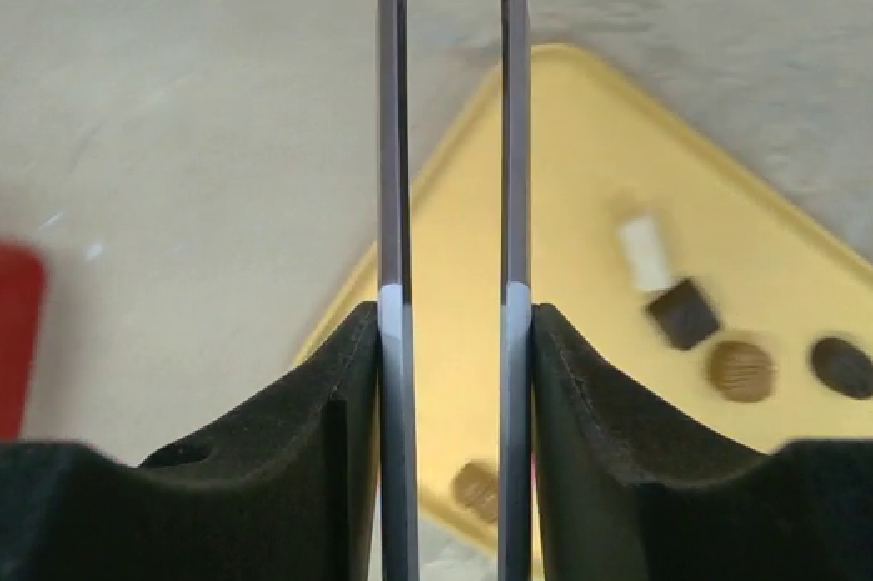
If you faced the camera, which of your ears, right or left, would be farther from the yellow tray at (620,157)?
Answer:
right
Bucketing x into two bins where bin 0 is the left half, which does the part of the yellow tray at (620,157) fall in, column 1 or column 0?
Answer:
column 1
